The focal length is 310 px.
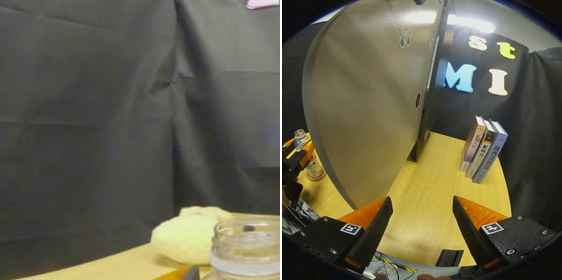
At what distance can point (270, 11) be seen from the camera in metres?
1.042

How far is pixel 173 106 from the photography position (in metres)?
1.225

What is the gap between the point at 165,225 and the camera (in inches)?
21.57

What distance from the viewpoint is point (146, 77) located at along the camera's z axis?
3.869 ft

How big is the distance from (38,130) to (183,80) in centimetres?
62.9

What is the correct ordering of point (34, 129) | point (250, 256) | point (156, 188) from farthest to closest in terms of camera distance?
point (156, 188) → point (34, 129) → point (250, 256)

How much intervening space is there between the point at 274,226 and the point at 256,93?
0.983 meters

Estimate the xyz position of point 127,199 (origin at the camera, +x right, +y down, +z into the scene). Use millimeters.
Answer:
(-54, 244, 1083)

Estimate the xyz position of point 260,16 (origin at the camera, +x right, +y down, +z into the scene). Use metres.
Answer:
(0.467, -0.585, 1.061)

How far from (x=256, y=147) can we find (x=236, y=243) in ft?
3.129

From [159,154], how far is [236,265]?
1048 millimetres

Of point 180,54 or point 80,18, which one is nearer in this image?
point 80,18

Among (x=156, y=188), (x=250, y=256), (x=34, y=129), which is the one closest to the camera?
(x=250, y=256)

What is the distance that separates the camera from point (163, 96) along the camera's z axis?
1197 mm

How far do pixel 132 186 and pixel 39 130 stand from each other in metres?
0.398

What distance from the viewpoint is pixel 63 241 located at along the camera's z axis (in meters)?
0.951

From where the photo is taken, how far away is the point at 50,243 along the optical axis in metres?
0.927

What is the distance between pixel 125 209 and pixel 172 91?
1.861ft

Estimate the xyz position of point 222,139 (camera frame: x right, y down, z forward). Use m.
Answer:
(0.305, -0.003, 1.081)

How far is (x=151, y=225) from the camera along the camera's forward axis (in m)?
1.103

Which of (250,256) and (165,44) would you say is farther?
(165,44)

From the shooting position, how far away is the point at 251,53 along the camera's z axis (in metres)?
1.045
